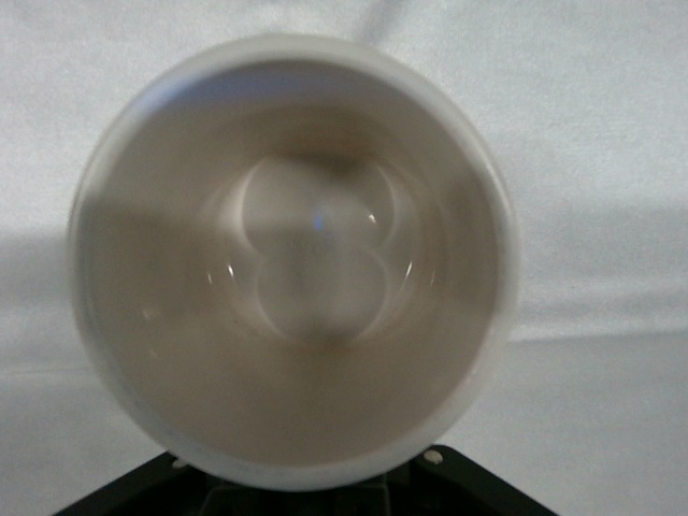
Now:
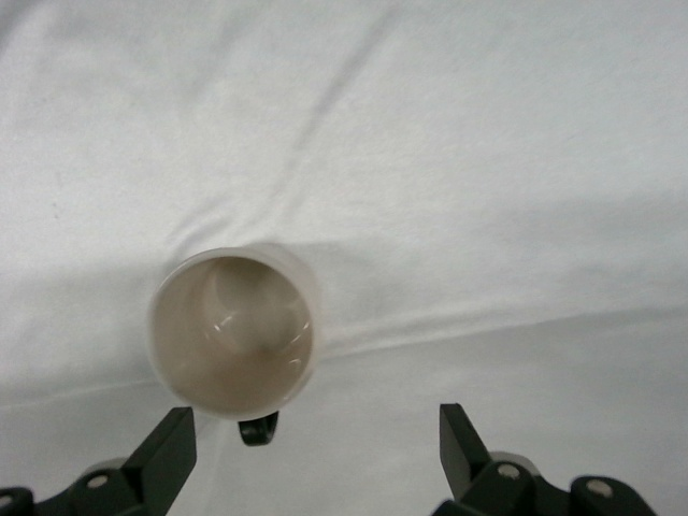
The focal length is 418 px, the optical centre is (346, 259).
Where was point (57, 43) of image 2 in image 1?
out of view
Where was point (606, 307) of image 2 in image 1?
out of view
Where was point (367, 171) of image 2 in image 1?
[527, 19]
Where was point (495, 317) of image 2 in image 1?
out of view
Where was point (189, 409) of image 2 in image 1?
on the gripper
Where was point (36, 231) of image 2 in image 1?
out of view
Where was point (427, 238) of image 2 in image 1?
[618, 152]
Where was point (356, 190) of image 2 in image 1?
[503, 54]
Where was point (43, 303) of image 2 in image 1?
out of view
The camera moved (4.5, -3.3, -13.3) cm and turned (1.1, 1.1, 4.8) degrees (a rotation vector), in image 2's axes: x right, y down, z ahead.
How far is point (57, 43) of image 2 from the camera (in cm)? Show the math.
In image 1: out of view, so can't triangulate
Depth ≈ 28.3 cm
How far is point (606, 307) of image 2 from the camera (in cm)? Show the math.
In image 1: out of view, so can't triangulate
Depth ≈ 31.0 cm
